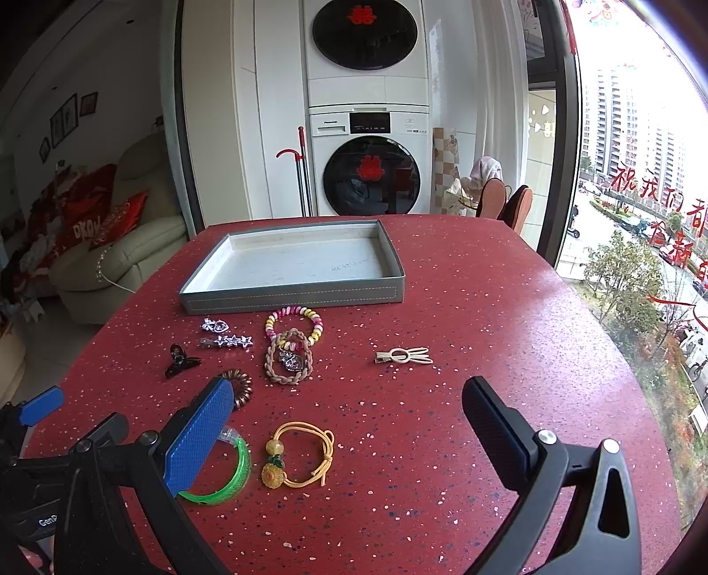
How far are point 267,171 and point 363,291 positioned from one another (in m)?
1.269

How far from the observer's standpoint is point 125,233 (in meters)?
1.048

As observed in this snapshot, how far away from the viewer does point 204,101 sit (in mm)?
800

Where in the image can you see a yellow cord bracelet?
(301, 455)

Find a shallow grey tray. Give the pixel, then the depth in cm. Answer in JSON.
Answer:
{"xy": [291, 293], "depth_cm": 31.3}

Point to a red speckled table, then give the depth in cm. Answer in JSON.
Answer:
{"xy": [486, 309], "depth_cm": 30.8}

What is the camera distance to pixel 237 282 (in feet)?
1.264

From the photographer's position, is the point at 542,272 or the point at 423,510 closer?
the point at 423,510

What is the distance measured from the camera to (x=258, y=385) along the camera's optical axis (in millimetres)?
237

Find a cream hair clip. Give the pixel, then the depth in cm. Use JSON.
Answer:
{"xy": [402, 355], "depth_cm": 26.0}

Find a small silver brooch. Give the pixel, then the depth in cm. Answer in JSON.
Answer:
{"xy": [216, 326], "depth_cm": 29.7}

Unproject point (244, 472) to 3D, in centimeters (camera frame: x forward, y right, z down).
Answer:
(16.4, -7.6, 12.7)

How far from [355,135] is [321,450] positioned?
1.328 metres

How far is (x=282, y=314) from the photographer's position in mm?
316

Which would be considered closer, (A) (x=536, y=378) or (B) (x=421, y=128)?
(A) (x=536, y=378)

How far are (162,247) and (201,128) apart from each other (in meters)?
0.562

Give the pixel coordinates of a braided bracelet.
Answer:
[270,362]

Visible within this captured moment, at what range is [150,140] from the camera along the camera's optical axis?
1.143 meters

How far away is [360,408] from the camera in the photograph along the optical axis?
21.4 cm

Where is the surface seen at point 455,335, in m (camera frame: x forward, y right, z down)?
(0.278, 0.119, 0.035)

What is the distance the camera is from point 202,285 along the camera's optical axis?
0.374 metres

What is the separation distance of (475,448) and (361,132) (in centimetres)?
133.5
